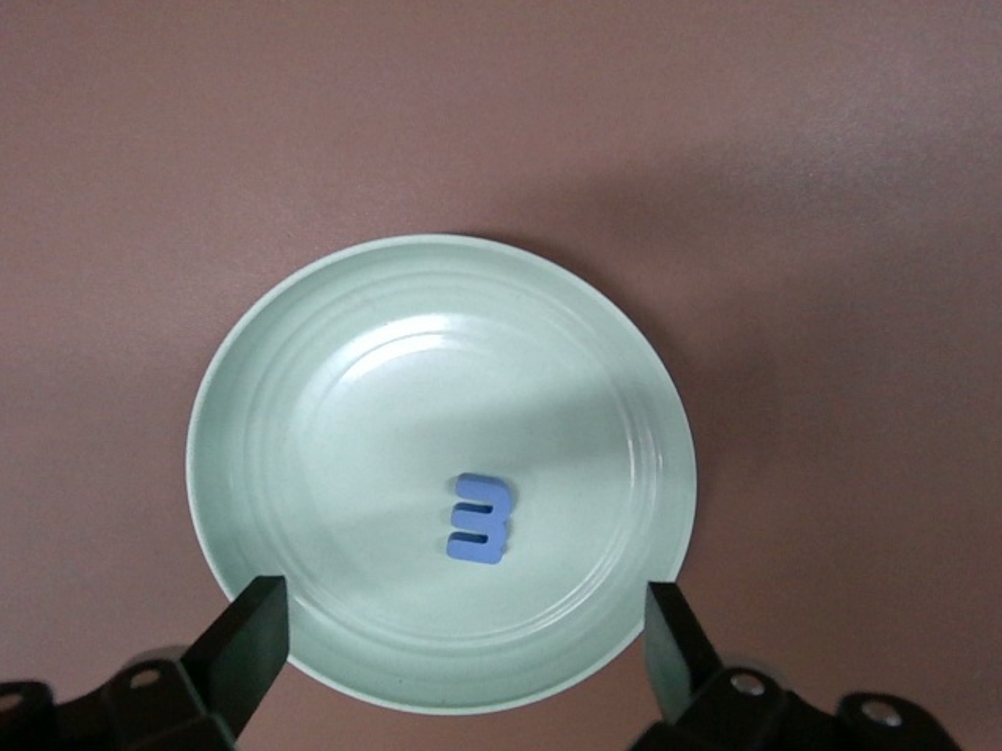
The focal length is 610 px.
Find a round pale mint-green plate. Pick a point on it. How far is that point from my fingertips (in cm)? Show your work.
Where the fingertips would meet: at (467, 611), depth ≈ 16.4 cm
Round pale mint-green plate: at (415, 360), depth ≈ 24.9 cm
Forward = object depth − fingertip depth = 24.9 − 16.4 = 8.5 cm
Right of the fingertips ≈ -2.7 cm
Down from the fingertips ≈ -7.1 cm
Distance = √(forward² + right² + down²) = √(8.5² + (-2.7)² + (-7.1)²) = 11.4 cm
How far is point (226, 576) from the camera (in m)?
0.247
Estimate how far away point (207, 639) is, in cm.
11.8
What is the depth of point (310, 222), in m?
0.243
